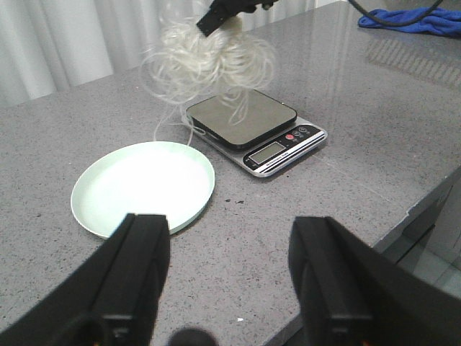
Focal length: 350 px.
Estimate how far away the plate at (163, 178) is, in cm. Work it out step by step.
Actual size ≈ 18.0 cm
Edges: (72, 193), (214, 184)
Size in pixels = √((214 − 72)² + (193 − 184)²) = 142 px
Distance = focal length × actual size / size in pixels = 350 × 18.0 / 142 = 44.4 cm
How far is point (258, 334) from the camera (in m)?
0.32
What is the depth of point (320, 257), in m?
0.09
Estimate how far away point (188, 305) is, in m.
0.35
